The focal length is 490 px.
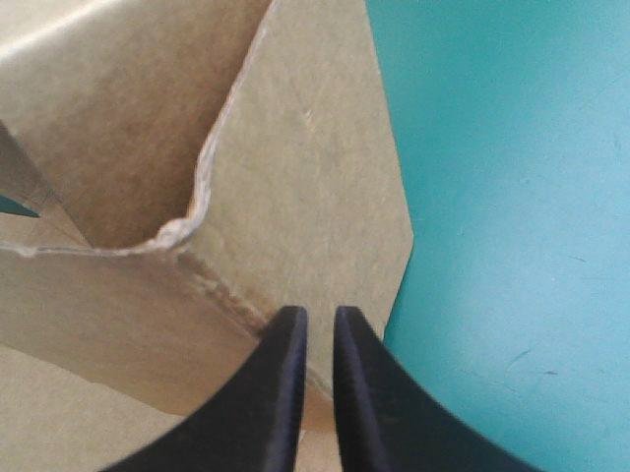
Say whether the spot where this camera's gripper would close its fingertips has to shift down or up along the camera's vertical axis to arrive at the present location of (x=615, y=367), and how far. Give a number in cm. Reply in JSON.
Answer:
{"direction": "down", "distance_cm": 3.5}

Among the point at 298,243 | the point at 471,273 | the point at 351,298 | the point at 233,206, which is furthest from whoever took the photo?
the point at 471,273

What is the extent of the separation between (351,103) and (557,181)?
14.6 centimetres

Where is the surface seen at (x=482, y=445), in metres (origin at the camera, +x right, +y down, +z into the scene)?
(0.023, 0.032, 0.066)

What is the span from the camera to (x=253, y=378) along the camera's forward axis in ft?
0.278

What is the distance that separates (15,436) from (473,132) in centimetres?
34.0

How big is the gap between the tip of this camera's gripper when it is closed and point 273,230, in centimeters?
3.0

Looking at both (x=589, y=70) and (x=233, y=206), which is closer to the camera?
(x=233, y=206)

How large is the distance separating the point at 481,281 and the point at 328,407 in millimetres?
109

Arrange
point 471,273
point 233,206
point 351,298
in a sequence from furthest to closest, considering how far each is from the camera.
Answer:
1. point 471,273
2. point 351,298
3. point 233,206

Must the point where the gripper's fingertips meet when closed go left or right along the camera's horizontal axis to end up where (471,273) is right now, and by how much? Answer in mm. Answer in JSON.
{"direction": "right", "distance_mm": 78}

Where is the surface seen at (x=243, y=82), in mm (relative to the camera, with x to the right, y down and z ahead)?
(-15, -28, 104)

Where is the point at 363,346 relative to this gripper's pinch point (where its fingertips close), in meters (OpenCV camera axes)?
(0.009, -0.006, -0.026)

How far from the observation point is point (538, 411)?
0.216 m

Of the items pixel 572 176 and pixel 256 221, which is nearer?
pixel 256 221

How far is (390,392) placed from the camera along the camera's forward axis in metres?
0.081

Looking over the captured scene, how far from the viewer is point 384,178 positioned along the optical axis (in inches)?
7.92

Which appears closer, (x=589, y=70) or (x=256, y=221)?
(x=256, y=221)

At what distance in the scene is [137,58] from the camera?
100mm

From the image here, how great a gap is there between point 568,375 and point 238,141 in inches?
7.54

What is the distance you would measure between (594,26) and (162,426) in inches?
13.01

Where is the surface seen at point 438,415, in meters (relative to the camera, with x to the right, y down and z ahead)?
(0.019, 0.031, 0.074)

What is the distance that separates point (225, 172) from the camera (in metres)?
0.103

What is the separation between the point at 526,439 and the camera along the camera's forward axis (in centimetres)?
21.4

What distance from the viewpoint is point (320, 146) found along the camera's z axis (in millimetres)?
143

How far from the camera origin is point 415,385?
3.30 inches
